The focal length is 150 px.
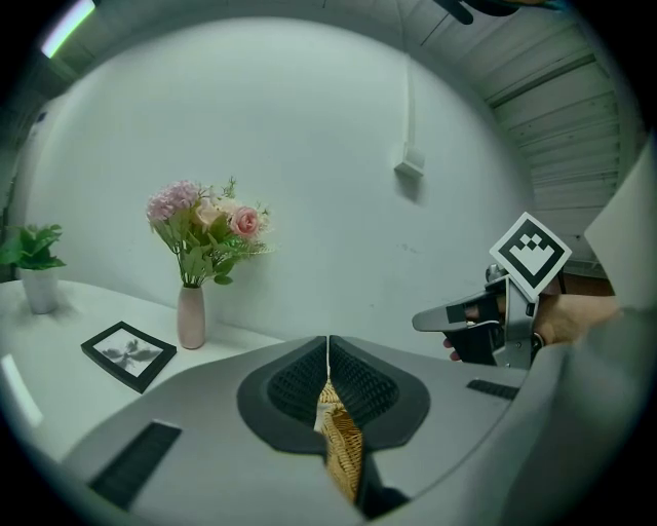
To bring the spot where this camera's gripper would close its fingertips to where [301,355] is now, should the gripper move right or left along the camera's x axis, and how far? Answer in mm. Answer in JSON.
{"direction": "left", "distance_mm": 23}

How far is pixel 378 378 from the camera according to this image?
0.062 meters

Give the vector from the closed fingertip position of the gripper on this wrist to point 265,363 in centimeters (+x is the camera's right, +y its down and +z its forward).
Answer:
(-4.0, -0.2, -4.2)

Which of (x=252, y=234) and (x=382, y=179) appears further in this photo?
(x=382, y=179)

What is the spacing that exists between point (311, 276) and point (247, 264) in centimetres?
16.6

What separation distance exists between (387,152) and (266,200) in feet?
1.331

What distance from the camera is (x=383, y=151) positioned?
0.421 m

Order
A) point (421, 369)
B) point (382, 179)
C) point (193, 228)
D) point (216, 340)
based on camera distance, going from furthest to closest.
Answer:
point (382, 179) > point (216, 340) > point (193, 228) > point (421, 369)

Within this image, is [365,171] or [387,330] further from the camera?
[387,330]

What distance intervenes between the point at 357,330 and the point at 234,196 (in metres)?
0.506

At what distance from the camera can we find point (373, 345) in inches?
3.60

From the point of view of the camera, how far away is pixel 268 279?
1.247 feet

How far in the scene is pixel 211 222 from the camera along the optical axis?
207 mm

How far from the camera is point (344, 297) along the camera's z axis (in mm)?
426

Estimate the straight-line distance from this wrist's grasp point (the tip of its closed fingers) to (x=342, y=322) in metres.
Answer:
0.344

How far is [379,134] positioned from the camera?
16.30 inches

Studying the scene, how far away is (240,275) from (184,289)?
146 millimetres

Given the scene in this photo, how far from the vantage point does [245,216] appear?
0.660 feet

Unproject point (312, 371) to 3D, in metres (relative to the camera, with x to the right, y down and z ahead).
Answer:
(-0.010, 0.070, 0.086)

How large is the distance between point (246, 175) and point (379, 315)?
1.808 feet

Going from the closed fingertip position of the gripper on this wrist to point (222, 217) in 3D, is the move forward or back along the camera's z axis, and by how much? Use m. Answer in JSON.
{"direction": "forward", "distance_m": 0.106}

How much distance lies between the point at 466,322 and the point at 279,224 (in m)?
0.398

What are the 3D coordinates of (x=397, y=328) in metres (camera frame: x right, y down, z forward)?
(0.236, 0.227, 0.477)

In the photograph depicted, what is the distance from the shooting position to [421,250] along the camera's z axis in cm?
47.7

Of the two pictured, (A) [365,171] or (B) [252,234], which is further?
(A) [365,171]

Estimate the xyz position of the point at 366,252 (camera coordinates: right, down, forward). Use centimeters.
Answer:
(11.0, -2.6, 43.2)

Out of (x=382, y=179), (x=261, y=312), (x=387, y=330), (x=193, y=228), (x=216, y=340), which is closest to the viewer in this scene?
(x=193, y=228)
